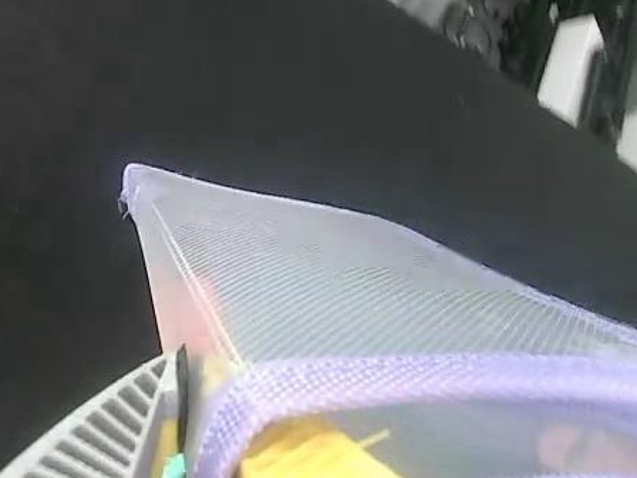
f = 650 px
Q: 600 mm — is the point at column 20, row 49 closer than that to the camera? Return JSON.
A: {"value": true}
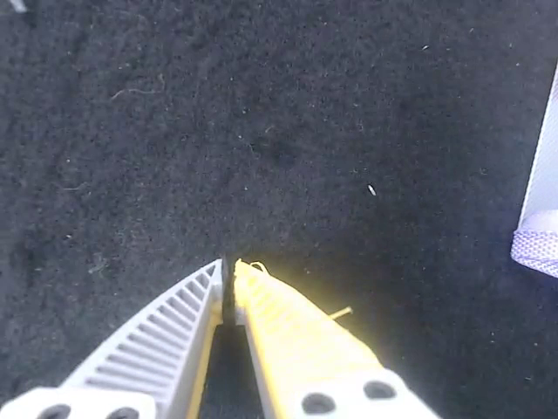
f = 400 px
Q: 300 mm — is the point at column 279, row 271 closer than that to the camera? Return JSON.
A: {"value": true}
